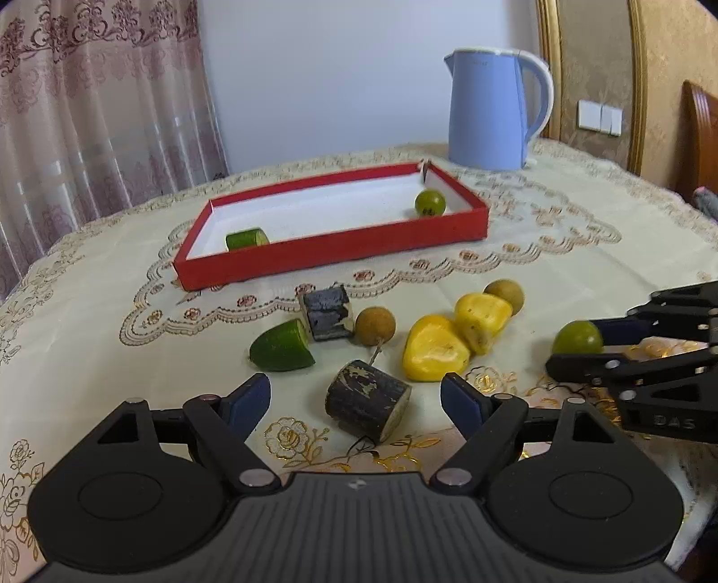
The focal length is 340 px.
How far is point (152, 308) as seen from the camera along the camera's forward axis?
287 millimetres

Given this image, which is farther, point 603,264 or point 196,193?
point 196,193

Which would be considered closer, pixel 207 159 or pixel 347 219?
pixel 347 219

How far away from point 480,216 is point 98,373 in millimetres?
381

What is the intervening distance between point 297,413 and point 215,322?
0.400ft

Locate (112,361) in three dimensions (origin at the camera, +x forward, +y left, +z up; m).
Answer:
(0.229, 0.210, -0.055)

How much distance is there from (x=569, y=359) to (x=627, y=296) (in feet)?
0.479

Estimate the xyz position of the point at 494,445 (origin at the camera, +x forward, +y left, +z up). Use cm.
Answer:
(7.0, -3.3, -3.5)

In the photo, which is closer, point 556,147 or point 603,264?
point 603,264

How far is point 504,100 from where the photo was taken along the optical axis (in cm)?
46.9

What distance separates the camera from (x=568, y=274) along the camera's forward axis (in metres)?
0.271

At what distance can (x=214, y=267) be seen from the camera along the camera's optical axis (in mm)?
289

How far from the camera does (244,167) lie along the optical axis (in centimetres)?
130.1

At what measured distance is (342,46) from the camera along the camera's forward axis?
95.1cm

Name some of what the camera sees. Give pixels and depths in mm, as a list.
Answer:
- blue kettle [492, 112]: 485 mm

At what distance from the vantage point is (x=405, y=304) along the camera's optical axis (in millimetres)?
260

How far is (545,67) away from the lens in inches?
16.07

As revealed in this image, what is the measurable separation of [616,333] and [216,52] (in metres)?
1.490
